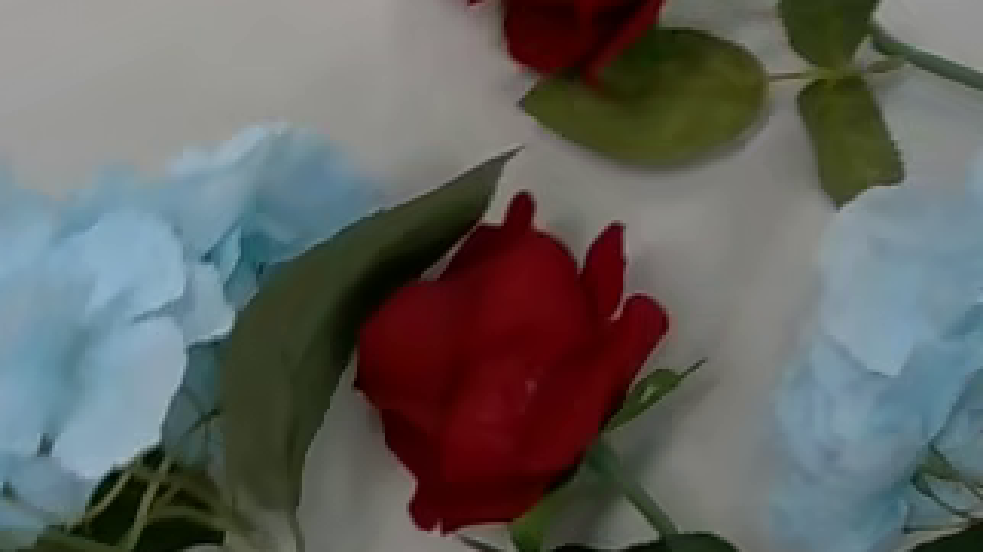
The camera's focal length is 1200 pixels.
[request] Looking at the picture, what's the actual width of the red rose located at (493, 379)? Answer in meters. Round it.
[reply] About 0.08 meters, judging by the image.
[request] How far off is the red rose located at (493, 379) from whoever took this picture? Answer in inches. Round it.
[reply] Its depth is about 12 inches.
